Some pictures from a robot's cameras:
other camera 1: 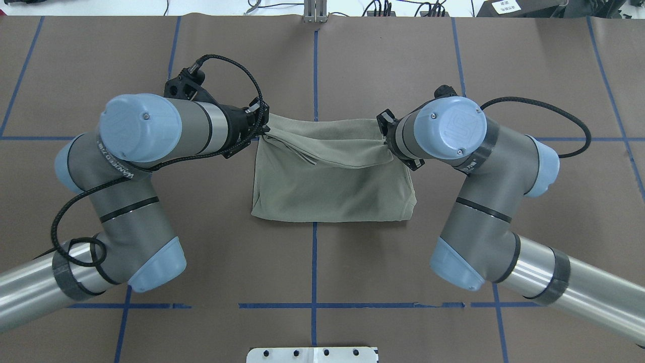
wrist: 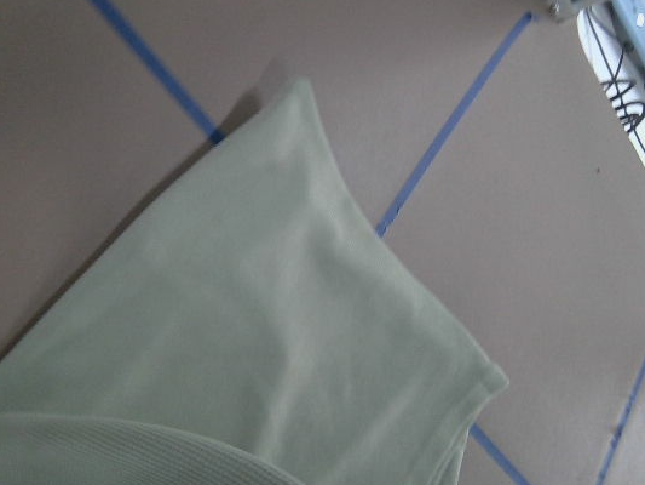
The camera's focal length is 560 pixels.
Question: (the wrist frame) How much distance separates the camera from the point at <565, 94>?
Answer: Maybe 60.9 cm.

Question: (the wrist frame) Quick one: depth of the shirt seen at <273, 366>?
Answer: I'd estimate 33.7 cm.

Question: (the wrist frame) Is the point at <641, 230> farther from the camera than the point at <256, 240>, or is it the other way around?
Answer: The point at <641, 230>, it's more distant.

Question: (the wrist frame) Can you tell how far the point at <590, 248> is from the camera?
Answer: Somewhere near 60.7 cm.

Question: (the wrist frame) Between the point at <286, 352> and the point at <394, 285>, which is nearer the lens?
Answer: Should be the point at <286, 352>.

